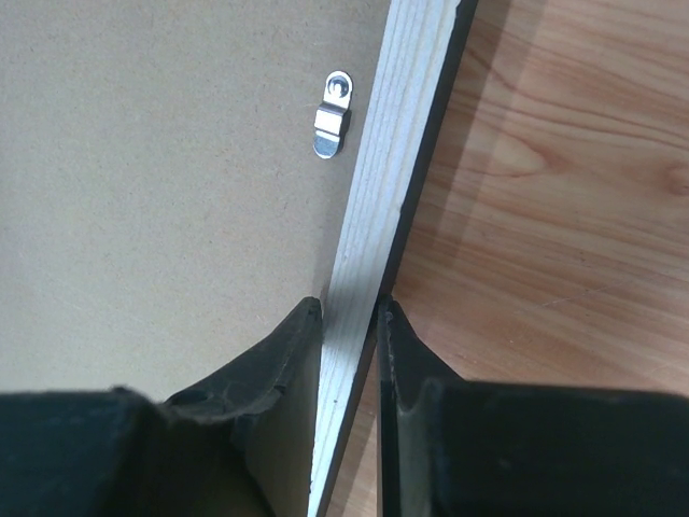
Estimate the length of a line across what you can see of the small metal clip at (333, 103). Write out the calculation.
True span: about 2.5 cm
Opposite edges: (325, 158), (339, 72)
Apparent span = sqrt((339 - 325)^2 + (158 - 72)^2) = 87 px
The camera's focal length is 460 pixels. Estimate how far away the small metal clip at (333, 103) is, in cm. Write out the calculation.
Distance = focal length * true span / apparent span = 460 * 2.5 / 87 = 13.2 cm
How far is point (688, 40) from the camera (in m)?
0.100
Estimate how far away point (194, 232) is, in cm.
17.7
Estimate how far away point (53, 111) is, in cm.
18.0
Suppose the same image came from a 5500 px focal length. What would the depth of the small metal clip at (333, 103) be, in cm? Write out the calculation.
Distance = focal length * true span / apparent span = 5500 * 2.5 / 87 = 158.0 cm
